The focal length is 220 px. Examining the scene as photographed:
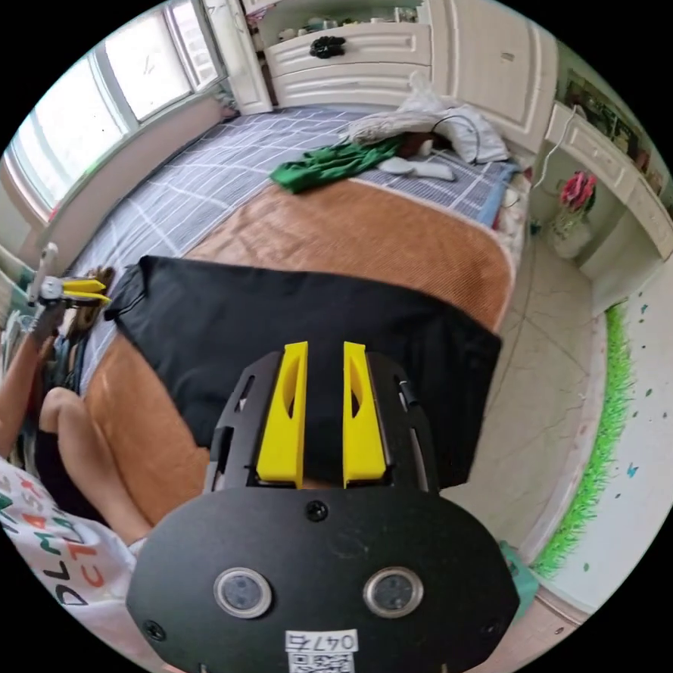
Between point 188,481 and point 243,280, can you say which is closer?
point 188,481

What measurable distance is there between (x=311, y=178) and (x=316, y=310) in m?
0.533

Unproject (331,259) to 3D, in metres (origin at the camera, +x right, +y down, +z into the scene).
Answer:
(-0.011, -0.190, 0.516)

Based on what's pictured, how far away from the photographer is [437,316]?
40.4 centimetres

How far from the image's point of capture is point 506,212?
0.598 metres

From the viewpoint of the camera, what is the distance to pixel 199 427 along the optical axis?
36.2 centimetres

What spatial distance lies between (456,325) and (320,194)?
23.51 inches

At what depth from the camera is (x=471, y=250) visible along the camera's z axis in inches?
19.38

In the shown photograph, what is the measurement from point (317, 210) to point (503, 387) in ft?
4.263

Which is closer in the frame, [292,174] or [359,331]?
[359,331]

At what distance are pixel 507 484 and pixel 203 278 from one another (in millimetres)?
1678

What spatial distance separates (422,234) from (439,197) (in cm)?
24.3

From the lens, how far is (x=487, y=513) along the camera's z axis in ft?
2.463

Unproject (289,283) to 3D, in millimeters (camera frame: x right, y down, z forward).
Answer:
(-109, -124, 491)

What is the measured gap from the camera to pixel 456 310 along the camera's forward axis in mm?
408

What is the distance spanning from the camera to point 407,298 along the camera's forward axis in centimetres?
42.9

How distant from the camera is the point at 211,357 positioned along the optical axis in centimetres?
42.5

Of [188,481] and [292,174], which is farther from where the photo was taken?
[292,174]

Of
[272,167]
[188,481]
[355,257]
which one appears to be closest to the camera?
[188,481]

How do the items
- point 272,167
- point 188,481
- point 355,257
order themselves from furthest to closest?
1. point 272,167
2. point 355,257
3. point 188,481

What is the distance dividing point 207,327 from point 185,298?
151 mm

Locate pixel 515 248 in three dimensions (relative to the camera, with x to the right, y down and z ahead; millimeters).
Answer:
(576, -296, 531)

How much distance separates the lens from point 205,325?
0.457m
